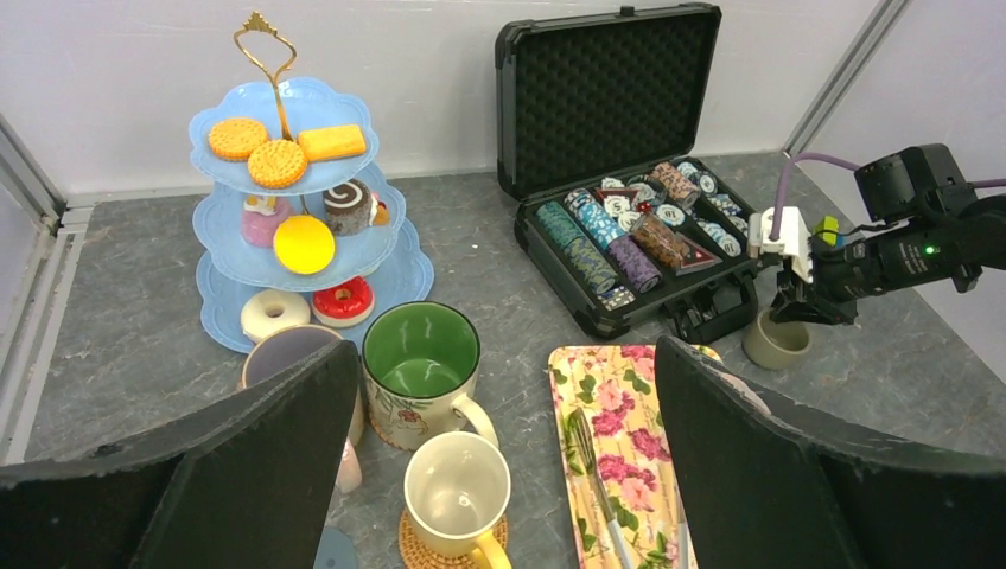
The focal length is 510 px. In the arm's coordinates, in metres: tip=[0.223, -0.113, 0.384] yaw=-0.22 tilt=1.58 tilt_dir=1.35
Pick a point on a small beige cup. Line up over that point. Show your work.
Small beige cup: at (456, 471)
Where the gripper would land: below the image
Gap right in the image ~ 0.000 m
Gap up in the image ~ 0.082 m
Image right, in the arm's axes = (cos(yaw), sin(yaw)) = (cos(-0.22), sin(-0.22)) = (0.976, -0.218)
Image up, in the arm's axes = (-sin(yaw), cos(yaw)) = (0.218, 0.976)
Move = gap right * image right + gap up * image up = 0.000 * (0.976, -0.218) + 0.082 * (0.218, 0.976) = (0.018, 0.080) m
Target = tip + move = (0.223, -0.113) + (0.018, 0.080) = (0.241, -0.033) m
Length of the move = sqrt(0.018**2 + 0.080**2) = 0.082 m
Lined up before the move (within 0.02 m)? 0.082 >= 0.02, so no
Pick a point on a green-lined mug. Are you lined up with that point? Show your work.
Green-lined mug: at (420, 340)
Where the gripper would land: below the image
Gap right in the image ~ -0.044 m
Gap up in the image ~ 0.209 m
Image right, in the arm's axes = (cos(yaw), sin(yaw)) = (cos(-0.22), sin(-0.22)) = (0.976, -0.218)
Image up, in the arm's axes = (-sin(yaw), cos(yaw)) = (0.218, 0.976)
Move = gap right * image right + gap up * image up = -0.044 * (0.976, -0.218) + 0.209 * (0.218, 0.976) = (0.003, 0.214) m
Target = tip + move = (0.223, -0.113) + (0.003, 0.214) = (0.226, 0.101) m
Length of the move = sqrt(0.003**2 + 0.214**2) = 0.214 m
Lined up (within 0.02 m)? 0.214 >= 0.02, so no
